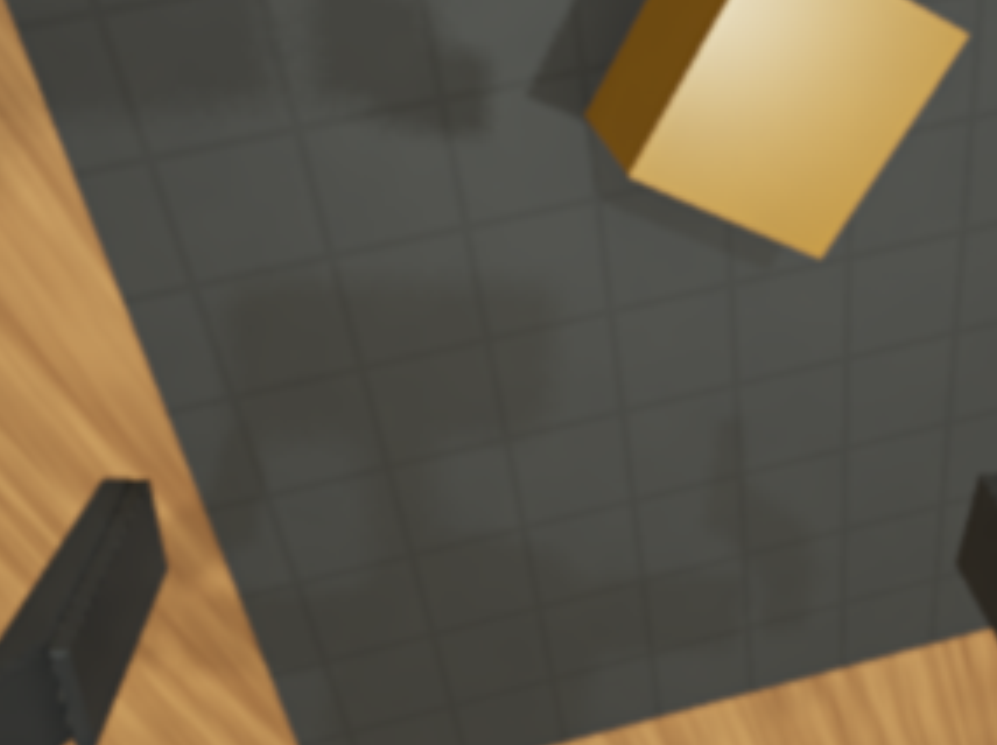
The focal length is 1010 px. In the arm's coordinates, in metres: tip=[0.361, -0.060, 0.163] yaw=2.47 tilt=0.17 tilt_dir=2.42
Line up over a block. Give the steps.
Block: at (767, 78)
Going straight down, the gripper lands at: (452, 178)
Offset right in the image: about 0.059 m
Offset up in the image: about 0.032 m
Image right, in the arm's axes = (cos(yaw), sin(yaw)) = (cos(2.47), sin(2.47)) = (-0.783, 0.622)
Image up, in the arm's axes = (-sin(yaw), cos(yaw)) = (-0.622, -0.783)
Move = offset right * image right + offset up * image up = 0.059 * (-0.783, 0.622) + 0.032 * (-0.622, -0.783) = (-0.066, 0.012) m
New position = tip + move = (0.361, -0.060) + (-0.066, 0.012) = (0.295, -0.048) m
Distance to move = sqrt((-0.066)^2 + 0.012^2) = 0.067 m
Lined up already (within 0.02 m)? 0.067 >= 0.02, so no
